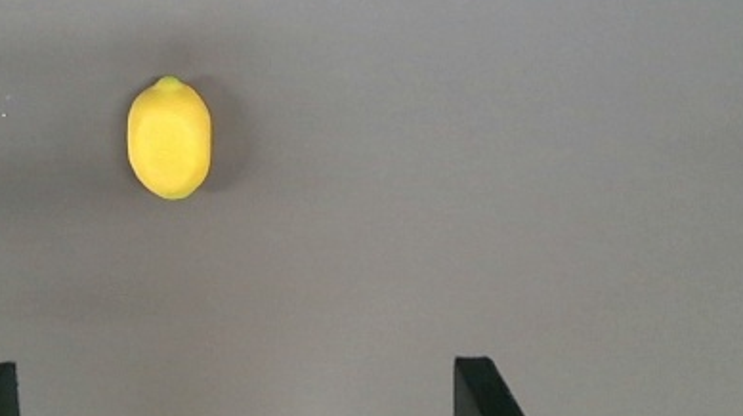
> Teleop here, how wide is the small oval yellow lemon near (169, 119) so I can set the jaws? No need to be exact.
6 centimeters.
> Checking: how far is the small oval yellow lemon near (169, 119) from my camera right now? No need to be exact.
51 centimeters.
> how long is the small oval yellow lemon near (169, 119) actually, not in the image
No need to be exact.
9 centimeters.
